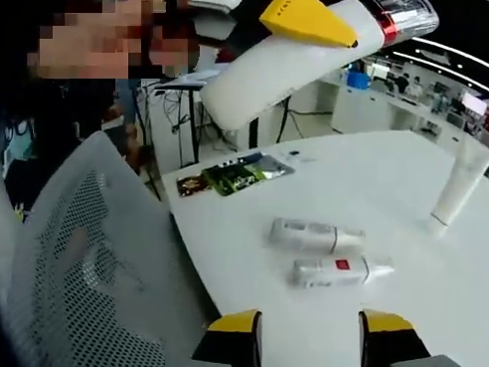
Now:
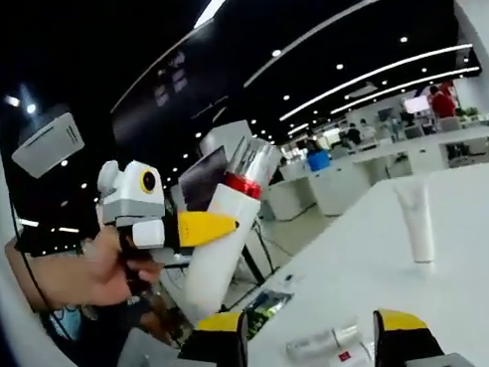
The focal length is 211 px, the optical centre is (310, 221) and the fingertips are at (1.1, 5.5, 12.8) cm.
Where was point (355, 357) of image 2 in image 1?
[353, 271]
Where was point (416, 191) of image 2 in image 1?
[478, 158]
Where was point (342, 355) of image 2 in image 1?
[339, 261]
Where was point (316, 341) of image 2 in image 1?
[312, 230]
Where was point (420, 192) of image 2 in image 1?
[482, 161]
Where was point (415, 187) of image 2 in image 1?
[478, 155]
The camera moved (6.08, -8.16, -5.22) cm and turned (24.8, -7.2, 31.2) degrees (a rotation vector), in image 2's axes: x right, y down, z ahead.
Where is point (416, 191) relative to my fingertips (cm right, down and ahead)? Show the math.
Match in image 1: (478, 158)
Lens distortion: too large to triangulate
Depth ~ 30.9 cm
Right of the camera ~ 17.3 cm
Down from the camera ~ -4.9 cm
Offset = (right, down, depth) - fingertips = (17.3, -4.9, 30.9) - (1.1, 5.5, 12.8) = (16.2, -10.4, 18.1) cm
Would the fingertips close on that exact spot? no
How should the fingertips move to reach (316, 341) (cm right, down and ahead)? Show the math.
Match in image 1: (312, 230)
Lens distortion: noticeable, but triangulation still works here
With the camera's turn undone = (312, 230) rotated by (-24.8, 7.2, -31.2) degrees = (371, 315)
Disparity in x = 371 - 316 = 55 px
Pixels from centre = 371 - 310 = 61 px
Depth = (focal length * move right - pixels from centre * move ahead) / disparity = (211 * 6.08 - 61 * (-5.22)) / 55 = (1282.88 - (-318.42)) / 55 = 1601.3 / 55 = 29.1 cm
Right of the camera ~ 1.0 cm
Down from the camera ~ 18.8 cm
Offset = (right, down, depth) - fingertips = (1.0, 18.8, 29.1) - (1.1, 5.5, 12.8) = (-0.1, 13.3, 16.3) cm
Would the fingertips close on that exact spot? no
